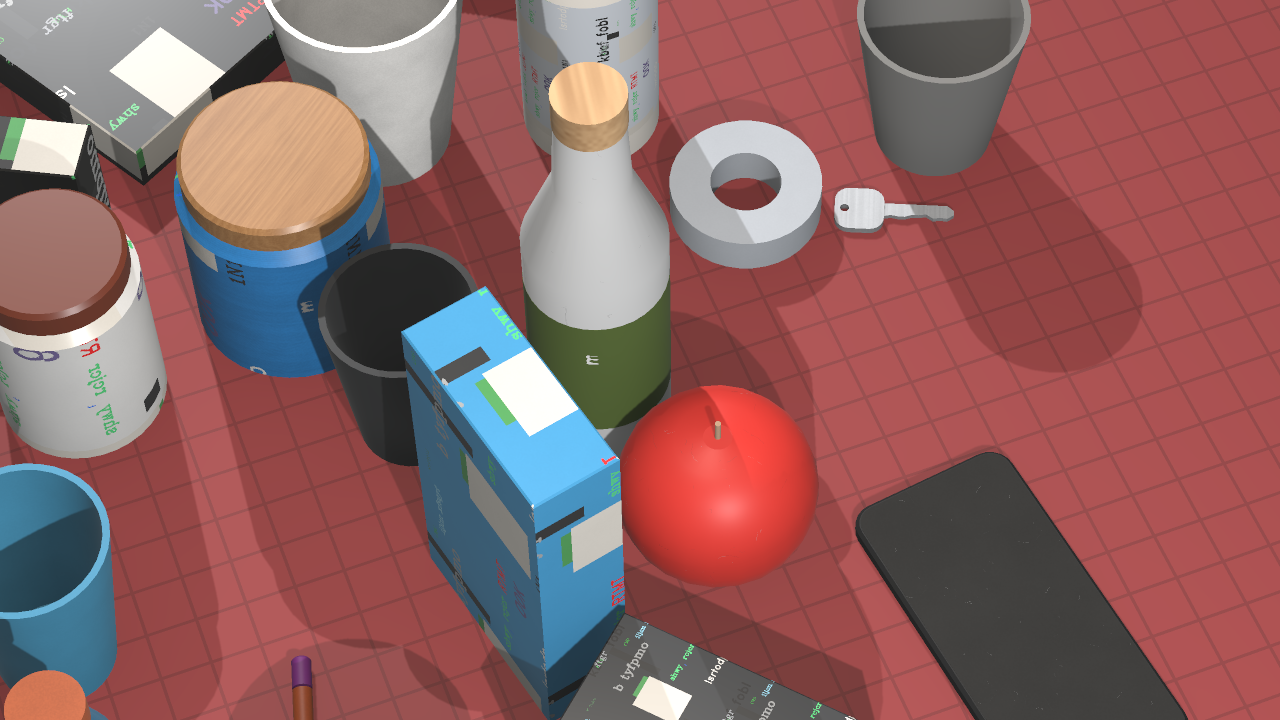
Question: camera to the bottle seen at (598, 260) distance pls
Use feet. Return JSON.
Answer: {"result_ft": 4.3}

Question: How far does the cup seen at (47, 567) lie from the point of view of this shot (feet)? Return JSON.
Answer: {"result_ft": 4.5}

Question: Going by depth from the camera, is the box seen at (516, 496) the nearer one relative to the spot at (1050, 478)? Return JSON.
Answer: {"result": true}

Question: Which lies at a shorter distance from the camera: the spot at (510, 230) or the spot at (601, 576)? Return JSON.
Answer: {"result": "spot at (601, 576)"}

Question: Distance of the spot at (227, 54) from the lens (feet)? Return JSON.
Answer: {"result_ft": 5.0}

Question: For this image, determine the depth of the spot at (724, 94). Use feet. Return JSON.
Answer: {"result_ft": 5.1}

Question: In this picture, how far from the camera is the spot at (1082, 317) (feet)? Return JSON.
Answer: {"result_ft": 4.9}

